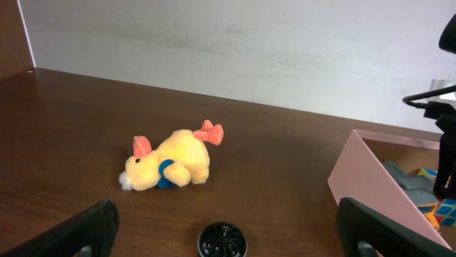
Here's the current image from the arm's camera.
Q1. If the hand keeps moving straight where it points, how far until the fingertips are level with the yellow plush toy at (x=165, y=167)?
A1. About 177 mm.

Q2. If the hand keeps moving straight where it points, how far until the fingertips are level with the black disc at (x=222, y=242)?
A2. About 91 mm.

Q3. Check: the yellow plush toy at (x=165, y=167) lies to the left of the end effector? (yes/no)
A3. Yes.

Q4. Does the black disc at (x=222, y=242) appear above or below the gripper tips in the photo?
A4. Below.

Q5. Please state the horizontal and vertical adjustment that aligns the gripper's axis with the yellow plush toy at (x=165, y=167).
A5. Left: 82 mm; down: 104 mm.

